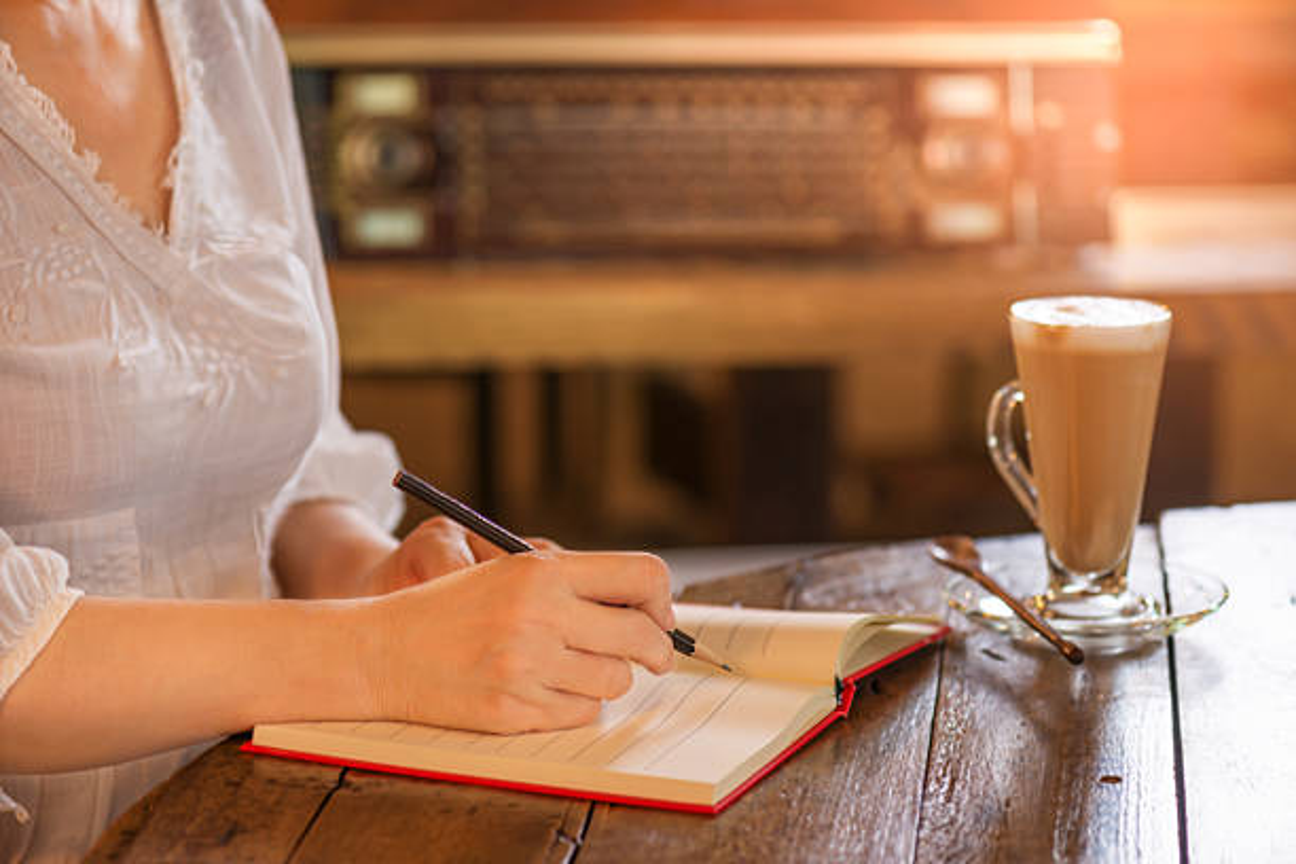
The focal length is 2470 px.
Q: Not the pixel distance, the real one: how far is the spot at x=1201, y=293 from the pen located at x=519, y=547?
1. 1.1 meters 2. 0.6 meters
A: 1
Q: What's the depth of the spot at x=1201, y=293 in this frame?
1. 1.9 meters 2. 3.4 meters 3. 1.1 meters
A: 1
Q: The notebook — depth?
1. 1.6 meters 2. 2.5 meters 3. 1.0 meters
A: 3
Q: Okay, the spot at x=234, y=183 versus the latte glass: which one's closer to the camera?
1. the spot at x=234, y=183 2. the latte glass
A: 2
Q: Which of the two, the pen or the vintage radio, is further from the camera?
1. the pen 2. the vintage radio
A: 2
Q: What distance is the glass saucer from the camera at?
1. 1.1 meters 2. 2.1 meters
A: 1
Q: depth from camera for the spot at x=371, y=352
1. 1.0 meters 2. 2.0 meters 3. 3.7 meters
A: 2
